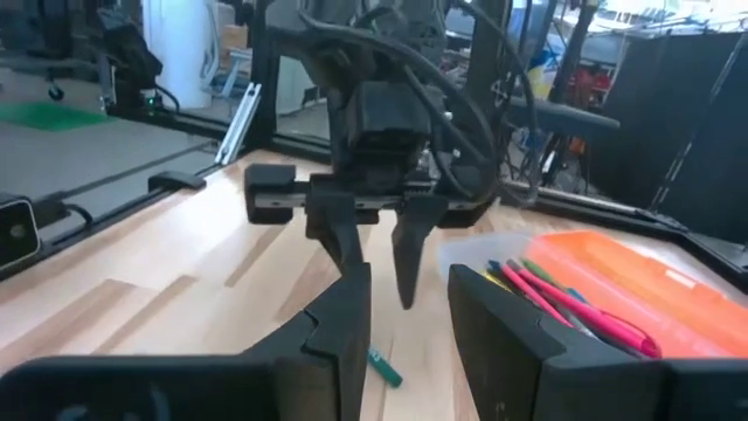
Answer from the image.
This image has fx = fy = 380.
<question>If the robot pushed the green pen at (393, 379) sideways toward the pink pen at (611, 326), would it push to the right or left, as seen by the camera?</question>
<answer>right</answer>
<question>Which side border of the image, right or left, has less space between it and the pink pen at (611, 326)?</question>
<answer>right</answer>
